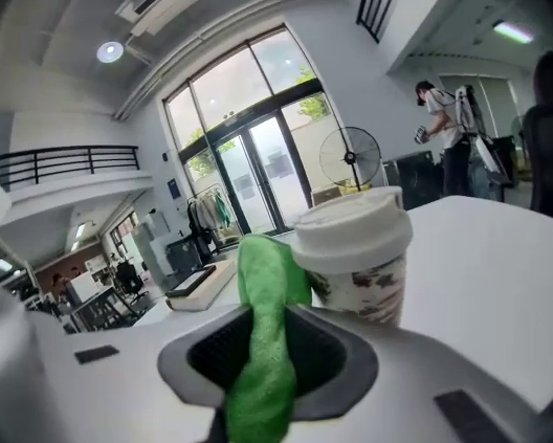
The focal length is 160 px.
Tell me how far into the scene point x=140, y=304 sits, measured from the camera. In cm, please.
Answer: That's 245 cm.
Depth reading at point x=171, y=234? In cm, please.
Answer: About 355 cm from the camera.
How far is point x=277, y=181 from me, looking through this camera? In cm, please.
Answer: The camera is 315 cm from point x=277, y=181.
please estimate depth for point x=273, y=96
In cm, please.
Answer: Looks like 263 cm.
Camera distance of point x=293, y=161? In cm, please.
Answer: Depth: 294 cm.
